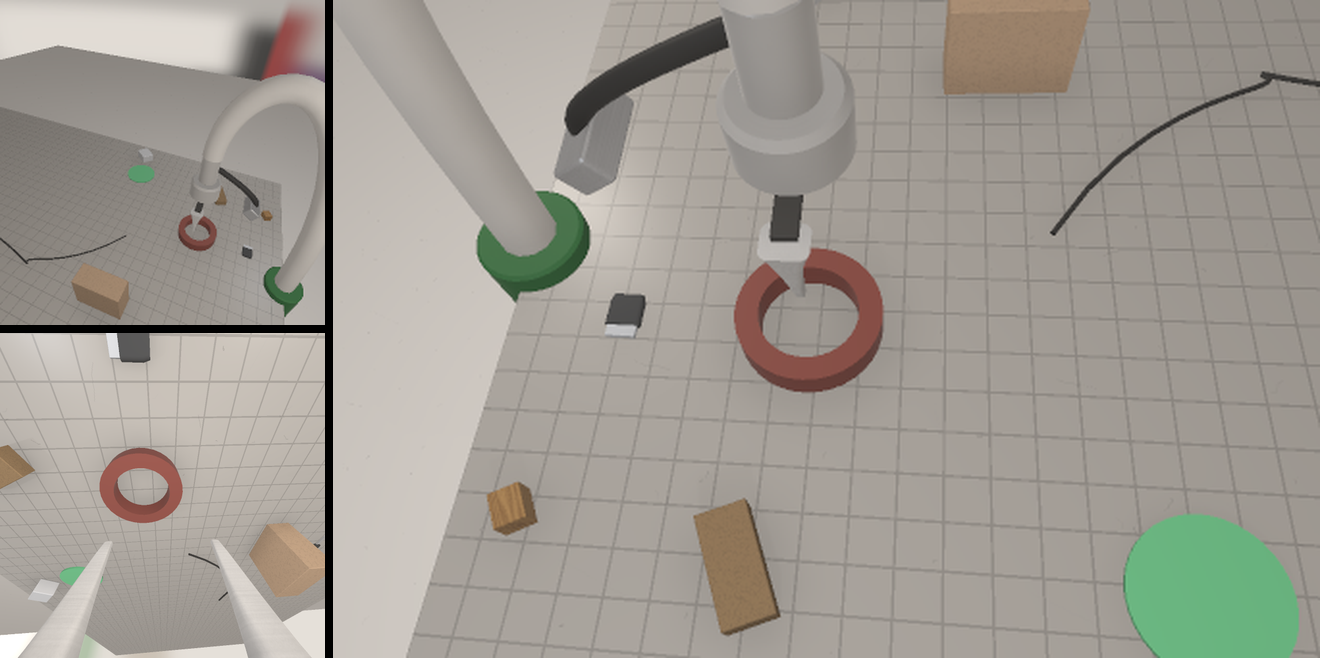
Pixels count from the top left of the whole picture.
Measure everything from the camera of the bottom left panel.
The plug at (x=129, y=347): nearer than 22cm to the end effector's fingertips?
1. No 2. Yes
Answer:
2. Yes
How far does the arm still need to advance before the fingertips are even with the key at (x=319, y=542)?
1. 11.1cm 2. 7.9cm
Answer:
1. 11.1cm
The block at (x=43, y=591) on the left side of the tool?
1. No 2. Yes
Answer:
2. Yes
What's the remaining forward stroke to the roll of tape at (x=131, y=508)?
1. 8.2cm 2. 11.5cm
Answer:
1. 8.2cm
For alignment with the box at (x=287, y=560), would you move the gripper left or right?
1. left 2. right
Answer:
2. right
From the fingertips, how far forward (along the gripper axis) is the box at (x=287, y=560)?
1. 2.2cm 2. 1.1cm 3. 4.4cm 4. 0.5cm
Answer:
3. 4.4cm
